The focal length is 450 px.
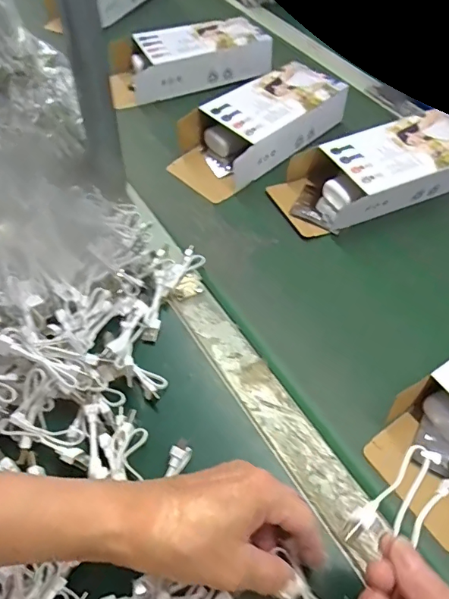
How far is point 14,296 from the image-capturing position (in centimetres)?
35.9

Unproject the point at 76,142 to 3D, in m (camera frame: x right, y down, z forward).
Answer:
(-0.168, -0.178, 0.511)

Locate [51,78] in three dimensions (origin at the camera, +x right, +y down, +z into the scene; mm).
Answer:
(-185, -236, 479)

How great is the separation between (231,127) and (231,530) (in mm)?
450

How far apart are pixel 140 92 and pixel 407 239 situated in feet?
1.391

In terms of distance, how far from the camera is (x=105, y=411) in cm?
35.5

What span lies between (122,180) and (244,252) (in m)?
0.160

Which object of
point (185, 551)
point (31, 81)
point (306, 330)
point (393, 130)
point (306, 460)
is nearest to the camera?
point (185, 551)

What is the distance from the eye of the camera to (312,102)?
580mm

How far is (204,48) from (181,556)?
66.5 cm

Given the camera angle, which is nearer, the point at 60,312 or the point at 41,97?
the point at 60,312

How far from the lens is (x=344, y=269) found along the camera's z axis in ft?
1.598

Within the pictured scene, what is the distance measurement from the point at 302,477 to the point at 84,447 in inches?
6.72

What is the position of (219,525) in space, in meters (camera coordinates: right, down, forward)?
(-0.003, 0.122, 0.243)

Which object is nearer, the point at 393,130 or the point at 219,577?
the point at 219,577

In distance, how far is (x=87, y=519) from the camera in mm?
228

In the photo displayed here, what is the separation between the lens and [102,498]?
0.239m

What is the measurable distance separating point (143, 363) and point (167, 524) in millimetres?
176

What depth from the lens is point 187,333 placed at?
42.2 cm

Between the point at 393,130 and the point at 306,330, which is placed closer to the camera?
the point at 306,330

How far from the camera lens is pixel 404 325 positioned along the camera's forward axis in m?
0.455

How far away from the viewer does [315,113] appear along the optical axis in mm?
582

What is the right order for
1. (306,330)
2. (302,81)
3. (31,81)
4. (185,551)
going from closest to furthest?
(185,551)
(306,330)
(31,81)
(302,81)
